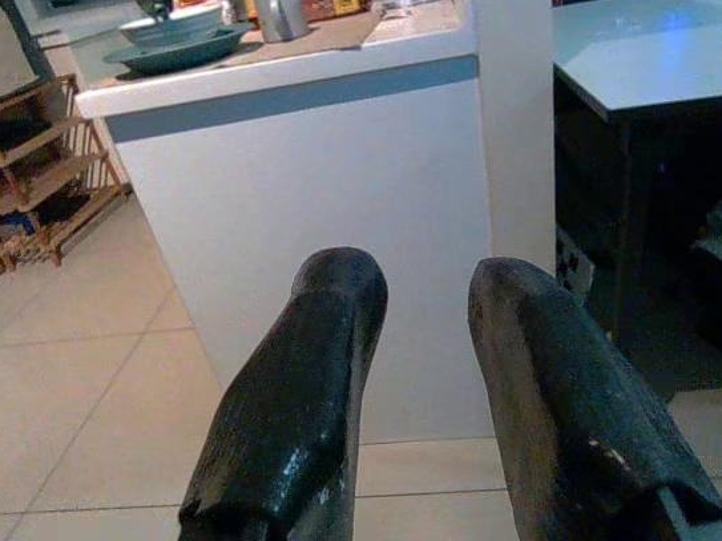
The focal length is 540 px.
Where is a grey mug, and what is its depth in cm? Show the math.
Position in the image: (279, 12)
Edge pixels: (259, 18), (303, 9)
Size in pixels = sqrt((303 - 259)^2 + (18 - 9)^2) = 45 px
True size ≈ 7.1 cm
Depth = focal length * true size / size in pixels = 540 * 7.1 / 45 = 85.2 cm
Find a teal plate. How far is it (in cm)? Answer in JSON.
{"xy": [178, 51], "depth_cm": 76.1}
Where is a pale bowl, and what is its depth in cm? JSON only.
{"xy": [170, 25], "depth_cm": 75.8}
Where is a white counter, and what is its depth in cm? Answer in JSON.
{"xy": [311, 169], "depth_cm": 79.5}
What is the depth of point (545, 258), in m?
0.835
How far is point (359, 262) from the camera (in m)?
0.100
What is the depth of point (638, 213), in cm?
65.5
